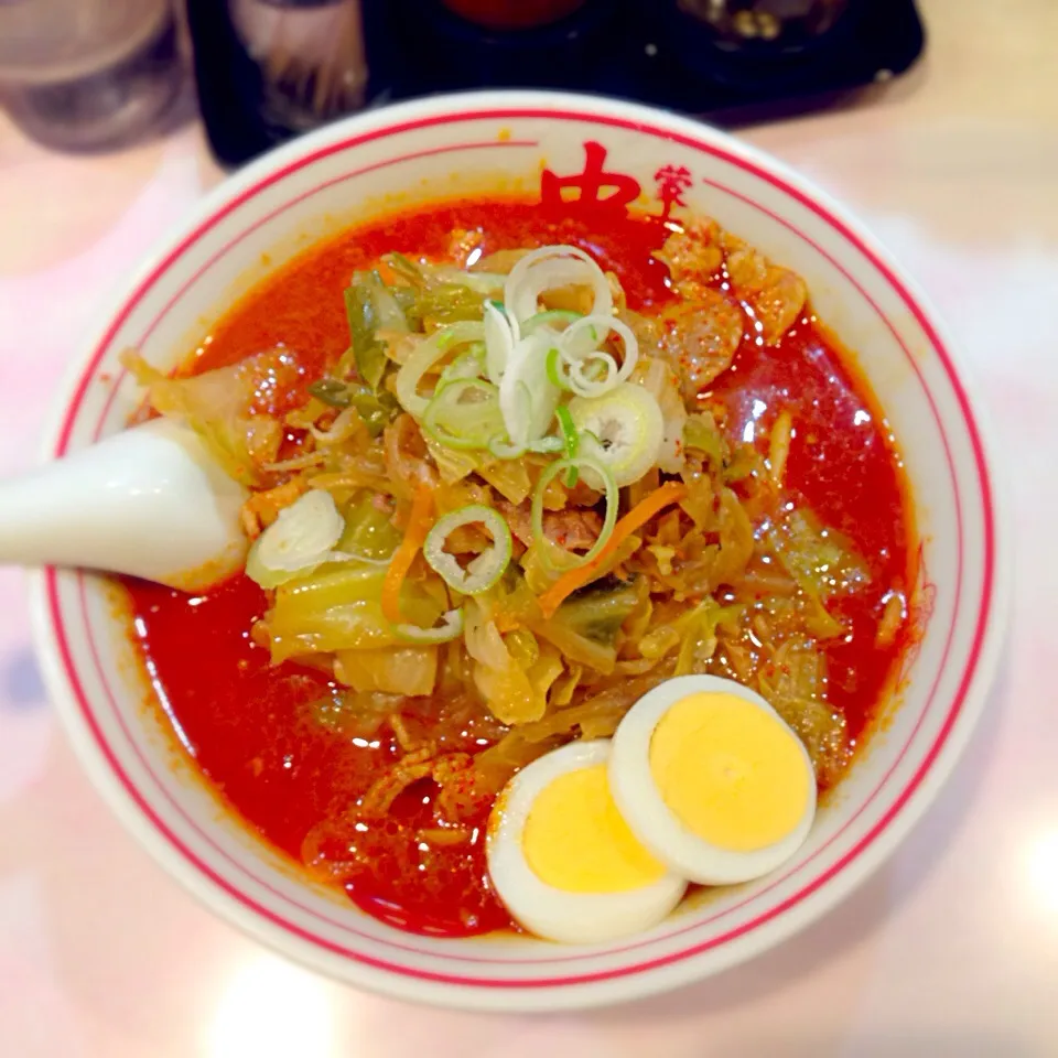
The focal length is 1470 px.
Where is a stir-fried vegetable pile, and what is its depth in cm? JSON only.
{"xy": [527, 504], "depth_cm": 31.7}
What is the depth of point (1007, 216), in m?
0.400
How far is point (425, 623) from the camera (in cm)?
32.4
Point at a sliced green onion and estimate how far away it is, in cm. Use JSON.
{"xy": [607, 518], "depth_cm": 30.6}
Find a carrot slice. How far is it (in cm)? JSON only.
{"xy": [612, 544], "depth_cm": 31.5}
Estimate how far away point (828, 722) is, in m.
0.328
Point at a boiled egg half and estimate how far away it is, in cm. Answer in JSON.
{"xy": [574, 852], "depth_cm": 30.9}
